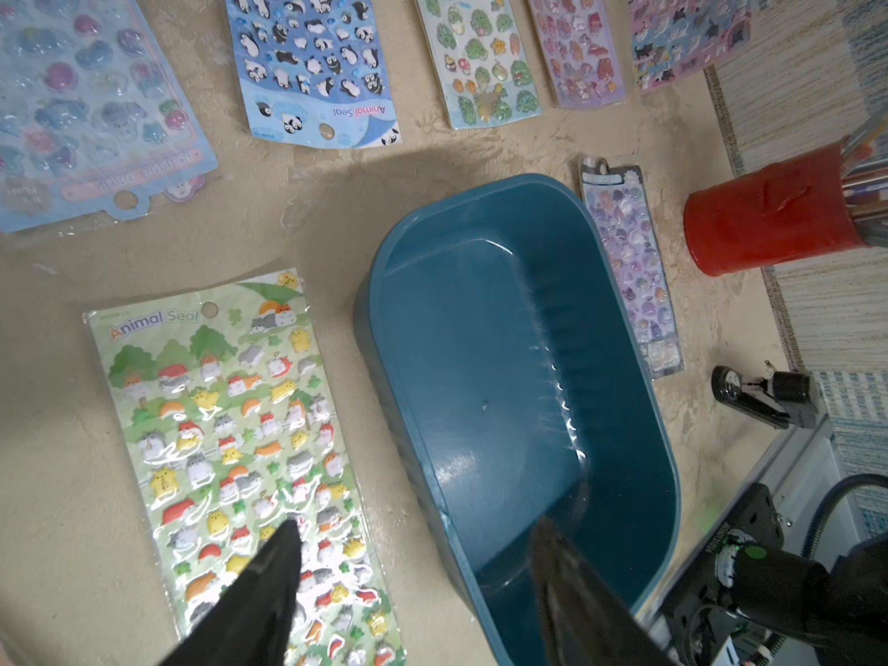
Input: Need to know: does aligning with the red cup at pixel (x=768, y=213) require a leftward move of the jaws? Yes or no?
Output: No
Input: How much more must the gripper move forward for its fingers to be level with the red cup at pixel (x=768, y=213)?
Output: 11.0 inches or so.
